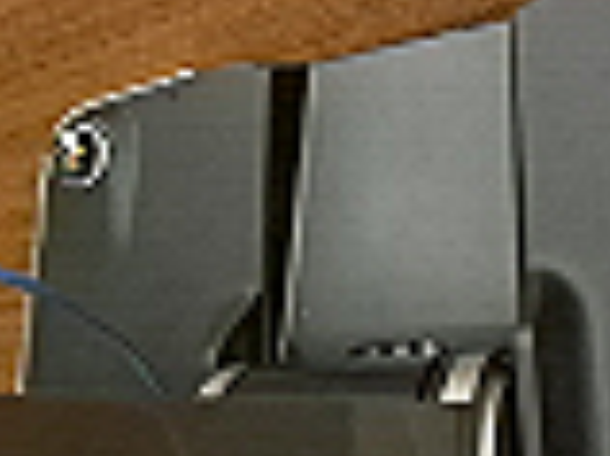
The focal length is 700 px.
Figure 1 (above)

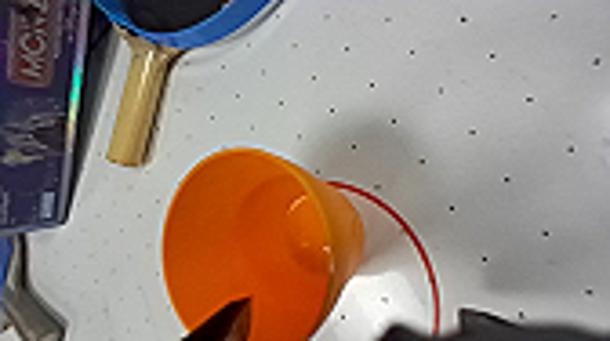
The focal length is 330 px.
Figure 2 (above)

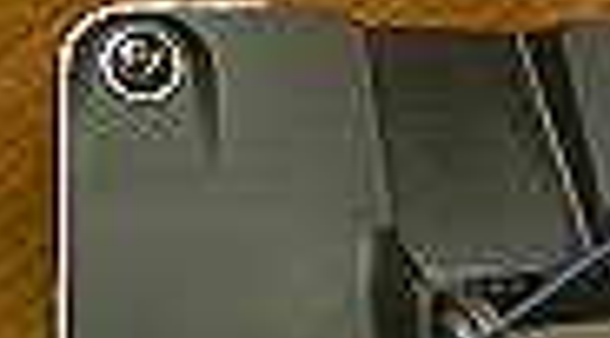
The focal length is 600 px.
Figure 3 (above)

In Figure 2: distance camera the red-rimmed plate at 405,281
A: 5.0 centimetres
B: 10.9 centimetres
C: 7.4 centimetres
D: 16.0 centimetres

D: 16.0 centimetres

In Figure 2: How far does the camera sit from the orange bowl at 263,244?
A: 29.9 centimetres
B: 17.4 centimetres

B: 17.4 centimetres

